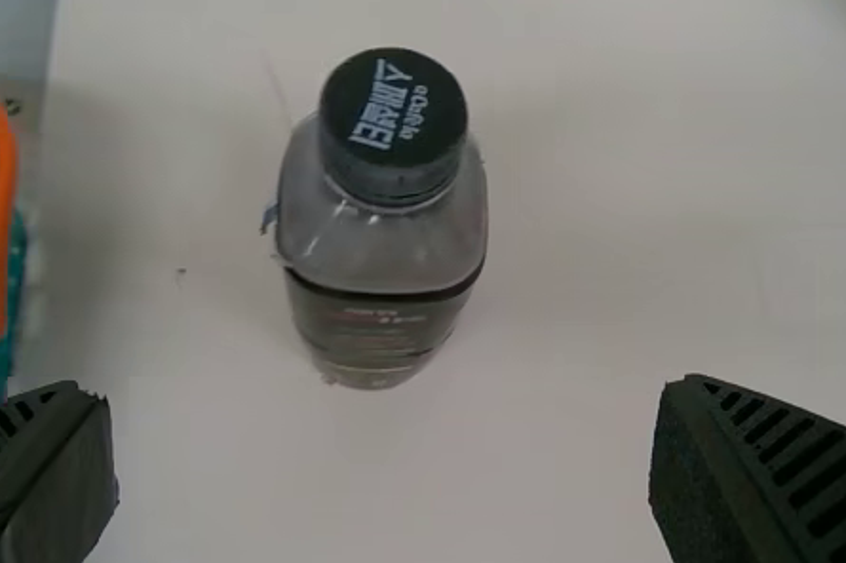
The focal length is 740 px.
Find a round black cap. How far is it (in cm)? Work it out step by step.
Position in the image: (392, 107)
Edge pixels: (393, 48), (393, 206)
Size in the image = 206 − 48 = 158 px
Actual size ≈ 4.3 cm
Distance from the camera = focal length × actual size / size in the image = 740 × 4.3 / 158 = 20.1 cm
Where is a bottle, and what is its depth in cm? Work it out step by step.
Position in the image: (381, 232)
Edge pixels: (276, 218), (485, 218)
Size in the image = 485 − 276 = 209 px
Actual size ≈ 6.4 cm
Distance from the camera = focal length × actual size / size in the image = 740 × 6.4 / 209 = 22.7 cm
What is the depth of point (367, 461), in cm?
32.4
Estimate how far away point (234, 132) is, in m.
0.370
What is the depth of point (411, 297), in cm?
23.1
